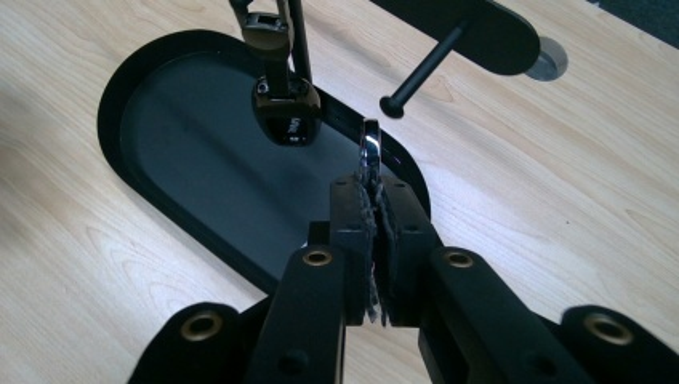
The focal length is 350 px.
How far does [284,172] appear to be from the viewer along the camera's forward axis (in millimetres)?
300

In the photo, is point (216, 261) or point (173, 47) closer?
point (216, 261)

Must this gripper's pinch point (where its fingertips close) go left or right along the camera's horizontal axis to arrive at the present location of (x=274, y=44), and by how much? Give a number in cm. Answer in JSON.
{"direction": "left", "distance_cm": 3.5}

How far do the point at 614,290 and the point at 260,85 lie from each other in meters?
0.309

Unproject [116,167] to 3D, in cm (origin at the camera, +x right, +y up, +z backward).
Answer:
(-18.0, 2.0, -28.0)

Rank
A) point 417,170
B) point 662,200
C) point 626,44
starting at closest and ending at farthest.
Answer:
point 417,170, point 662,200, point 626,44

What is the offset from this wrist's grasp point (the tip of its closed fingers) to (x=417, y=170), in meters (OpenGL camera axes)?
(0.052, 0.023, -0.157)

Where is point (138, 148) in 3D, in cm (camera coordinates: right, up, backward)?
(-17.8, 3.9, -30.7)

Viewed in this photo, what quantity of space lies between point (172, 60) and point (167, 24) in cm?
4.6

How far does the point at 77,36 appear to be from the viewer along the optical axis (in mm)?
340

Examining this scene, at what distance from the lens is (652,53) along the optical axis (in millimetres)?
331

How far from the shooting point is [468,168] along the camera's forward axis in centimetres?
30.3

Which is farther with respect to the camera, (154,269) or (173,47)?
(173,47)

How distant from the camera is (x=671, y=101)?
12.52 inches

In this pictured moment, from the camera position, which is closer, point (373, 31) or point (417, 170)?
point (417, 170)

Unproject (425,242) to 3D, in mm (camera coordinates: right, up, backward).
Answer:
(18, -11, -73)

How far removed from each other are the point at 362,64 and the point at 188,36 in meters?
0.158

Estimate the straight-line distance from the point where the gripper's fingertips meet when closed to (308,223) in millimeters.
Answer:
181

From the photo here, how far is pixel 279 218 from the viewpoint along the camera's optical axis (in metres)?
0.291

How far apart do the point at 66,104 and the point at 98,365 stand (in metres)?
0.233

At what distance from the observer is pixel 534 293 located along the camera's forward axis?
276 millimetres

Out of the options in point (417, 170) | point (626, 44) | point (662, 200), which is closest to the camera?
point (417, 170)

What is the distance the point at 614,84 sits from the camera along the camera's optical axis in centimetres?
32.3

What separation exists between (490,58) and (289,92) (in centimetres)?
10.0

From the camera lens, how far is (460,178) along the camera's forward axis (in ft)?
0.986

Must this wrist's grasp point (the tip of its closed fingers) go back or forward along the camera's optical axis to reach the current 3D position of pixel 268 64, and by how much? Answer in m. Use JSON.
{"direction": "forward", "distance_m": 0.047}

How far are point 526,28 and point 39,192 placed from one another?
377 mm
